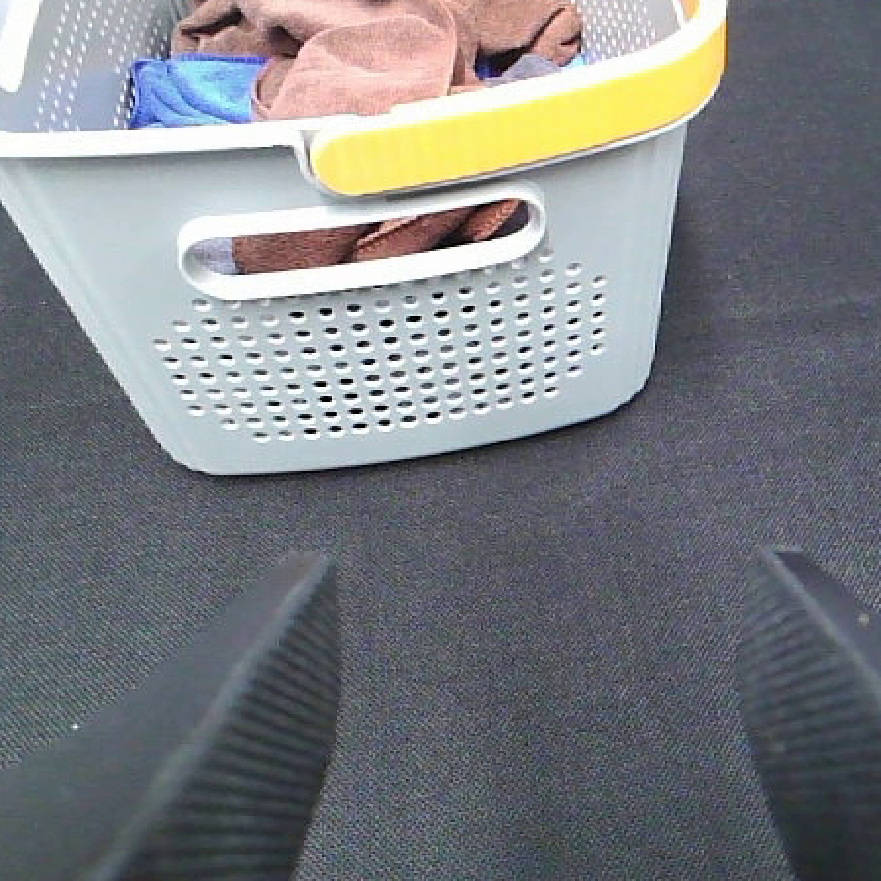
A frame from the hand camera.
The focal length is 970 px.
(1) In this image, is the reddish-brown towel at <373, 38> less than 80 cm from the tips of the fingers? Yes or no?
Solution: Yes
